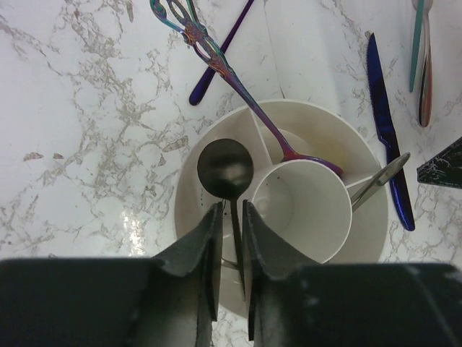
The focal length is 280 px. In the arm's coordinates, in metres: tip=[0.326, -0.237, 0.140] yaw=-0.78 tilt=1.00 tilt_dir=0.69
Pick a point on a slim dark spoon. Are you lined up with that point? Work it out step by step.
Slim dark spoon: pixel (225, 164)
Spot straight below the gripper: (212, 208)
Offset right in the image ≈ -0.003 m
Offset up in the image ≈ 0.023 m
Image right, in the arm's axes = (cos(yaw), sin(yaw)) = (cos(-0.78), sin(-0.78)) = (0.711, -0.703)
Image up, in the arm's axes = (-sin(yaw), cos(yaw)) = (0.703, 0.711)
Move = offset right × image right + offset up × image up = -0.003 × (0.711, -0.703) + 0.023 × (0.703, 0.711) = (0.014, 0.018) m
Goal = tip + move = (0.326, -0.237) + (0.014, 0.018) = (0.340, -0.219) m
Length of the move = √(0.014² + 0.018²) = 0.023 m
Lined up (within 0.02 m)? 0.023 ≥ 0.02, so no
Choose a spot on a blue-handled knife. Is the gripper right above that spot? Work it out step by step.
Blue-handled knife: pixel (382, 116)
Spot straight below the gripper: (212, 208)
Offset right in the image ≈ 0.181 m
Offset up in the image ≈ 0.097 m
Image right, in the arm's axes = (cos(yaw), sin(yaw)) = (cos(-0.78), sin(-0.78)) = (0.711, -0.703)
Image up, in the arm's axes = (-sin(yaw), cos(yaw)) = (0.703, 0.711)
Move = offset right × image right + offset up × image up = 0.181 × (0.711, -0.703) + 0.097 × (0.703, 0.711) = (0.197, -0.058) m
Goal = tip + move = (0.326, -0.237) + (0.197, -0.058) = (0.523, -0.295) m
Length of the move = √(0.197² + (-0.058)²) = 0.205 m
Lined up (within 0.02 m)? 0.205 ≥ 0.02, so no
